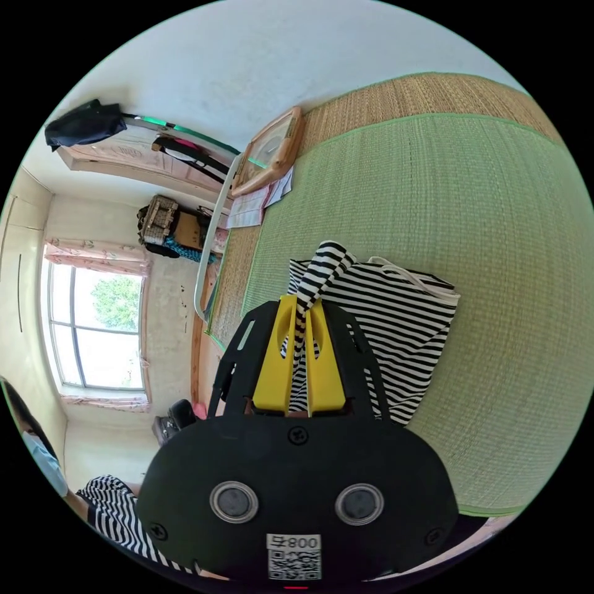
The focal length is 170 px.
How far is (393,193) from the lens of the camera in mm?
319

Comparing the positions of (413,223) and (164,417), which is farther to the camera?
(164,417)

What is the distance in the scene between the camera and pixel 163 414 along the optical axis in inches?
108.04

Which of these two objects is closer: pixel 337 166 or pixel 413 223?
pixel 413 223

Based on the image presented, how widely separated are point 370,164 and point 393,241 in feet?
0.808

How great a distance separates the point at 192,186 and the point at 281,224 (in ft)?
6.180

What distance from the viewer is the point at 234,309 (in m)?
0.770

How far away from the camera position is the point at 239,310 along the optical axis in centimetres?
73.8

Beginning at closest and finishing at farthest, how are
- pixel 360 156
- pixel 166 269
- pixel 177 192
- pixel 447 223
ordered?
pixel 447 223 → pixel 360 156 → pixel 177 192 → pixel 166 269

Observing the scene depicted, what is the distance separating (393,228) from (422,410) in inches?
14.70

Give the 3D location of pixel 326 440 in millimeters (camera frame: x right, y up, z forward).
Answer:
(8, -43, 43)

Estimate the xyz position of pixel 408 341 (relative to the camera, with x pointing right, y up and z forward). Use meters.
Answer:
(0.206, -0.076, 0.284)

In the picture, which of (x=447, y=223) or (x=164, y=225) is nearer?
(x=447, y=223)

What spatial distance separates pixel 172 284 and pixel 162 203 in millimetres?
1494

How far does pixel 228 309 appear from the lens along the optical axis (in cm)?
81.2

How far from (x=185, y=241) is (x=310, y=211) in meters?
2.359

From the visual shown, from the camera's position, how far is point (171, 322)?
108.53 inches

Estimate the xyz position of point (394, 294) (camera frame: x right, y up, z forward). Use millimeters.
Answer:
(184, 12, 308)

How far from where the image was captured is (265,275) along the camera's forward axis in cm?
63.0

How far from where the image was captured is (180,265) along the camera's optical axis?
2.647 m

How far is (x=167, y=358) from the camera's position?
2.780 meters

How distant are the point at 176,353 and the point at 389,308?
384.0cm

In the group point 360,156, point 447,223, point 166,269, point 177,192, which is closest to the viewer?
point 447,223
